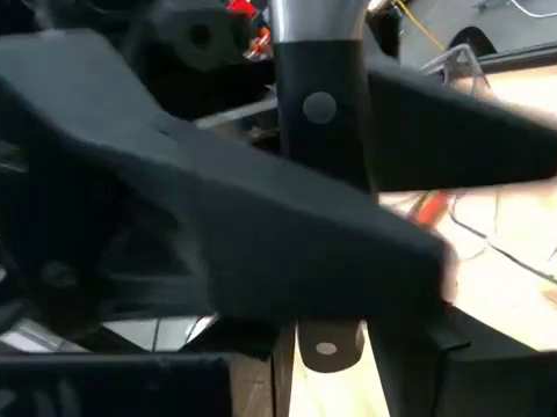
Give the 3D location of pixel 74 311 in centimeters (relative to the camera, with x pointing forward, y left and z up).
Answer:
(7.9, 4.3, -2.2)

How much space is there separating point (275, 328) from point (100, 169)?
1.71 inches

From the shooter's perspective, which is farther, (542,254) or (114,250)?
(542,254)

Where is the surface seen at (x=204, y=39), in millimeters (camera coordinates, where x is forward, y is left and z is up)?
(111, 22, 50)

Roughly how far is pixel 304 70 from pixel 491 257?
1.136 ft

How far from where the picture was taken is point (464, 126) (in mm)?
83

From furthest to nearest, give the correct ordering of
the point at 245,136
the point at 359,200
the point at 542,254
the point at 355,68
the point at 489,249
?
the point at 489,249, the point at 542,254, the point at 245,136, the point at 355,68, the point at 359,200

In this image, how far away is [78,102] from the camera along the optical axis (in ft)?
0.21

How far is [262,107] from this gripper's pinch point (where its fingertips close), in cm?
5.3

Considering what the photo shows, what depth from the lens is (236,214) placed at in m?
0.05

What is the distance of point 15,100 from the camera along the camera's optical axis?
61mm

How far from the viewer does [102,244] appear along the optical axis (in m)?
0.08

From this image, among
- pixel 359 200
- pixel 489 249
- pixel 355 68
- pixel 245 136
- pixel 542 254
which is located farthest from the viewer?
pixel 489 249

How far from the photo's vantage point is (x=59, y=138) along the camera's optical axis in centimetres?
6.3

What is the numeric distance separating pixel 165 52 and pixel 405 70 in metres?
0.07

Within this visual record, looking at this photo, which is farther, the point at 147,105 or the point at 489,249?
the point at 489,249

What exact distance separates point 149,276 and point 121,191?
0.059 ft

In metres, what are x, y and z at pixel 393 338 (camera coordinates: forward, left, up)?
(0.077, -0.024, -0.027)

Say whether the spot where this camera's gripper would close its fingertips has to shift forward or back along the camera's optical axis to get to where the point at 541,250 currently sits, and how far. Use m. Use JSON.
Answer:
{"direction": "forward", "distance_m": 0.202}

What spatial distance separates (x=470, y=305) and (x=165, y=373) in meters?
0.36

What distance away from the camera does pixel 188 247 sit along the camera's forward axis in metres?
0.06

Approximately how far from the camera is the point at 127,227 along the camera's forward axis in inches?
3.11

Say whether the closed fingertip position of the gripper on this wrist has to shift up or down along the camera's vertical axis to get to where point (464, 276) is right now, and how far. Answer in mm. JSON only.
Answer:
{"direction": "down", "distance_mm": 48}

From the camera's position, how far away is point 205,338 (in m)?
0.06

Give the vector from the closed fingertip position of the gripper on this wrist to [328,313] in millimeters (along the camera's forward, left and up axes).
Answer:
(-54, 7, 3)

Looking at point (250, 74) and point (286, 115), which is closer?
point (286, 115)
